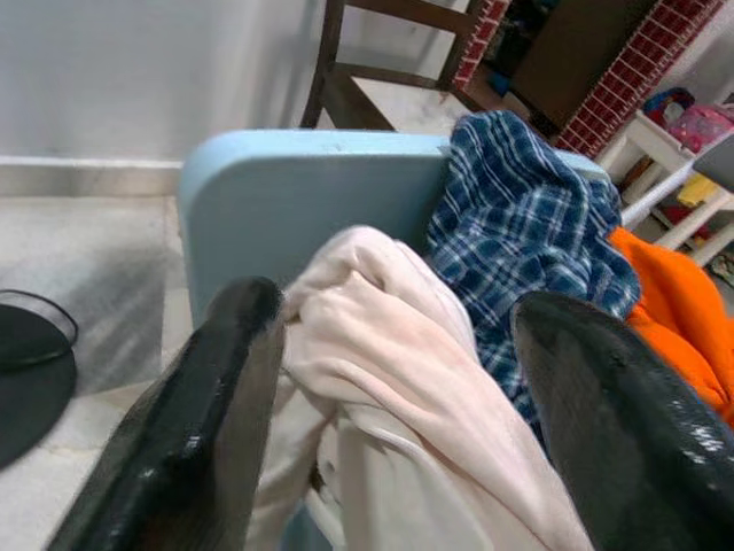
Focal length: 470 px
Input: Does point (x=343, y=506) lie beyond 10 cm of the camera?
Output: Yes
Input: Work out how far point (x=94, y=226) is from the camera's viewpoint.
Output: Approx. 95.1 cm
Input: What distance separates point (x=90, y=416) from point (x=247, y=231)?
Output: Approx. 67.1 cm
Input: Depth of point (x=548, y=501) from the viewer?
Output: Approx. 14.0 cm
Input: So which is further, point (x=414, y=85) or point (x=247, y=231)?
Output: Point (x=414, y=85)
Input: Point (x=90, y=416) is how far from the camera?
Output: Approx. 74.9 cm
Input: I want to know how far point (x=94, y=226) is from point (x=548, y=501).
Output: Approx. 103.3 cm
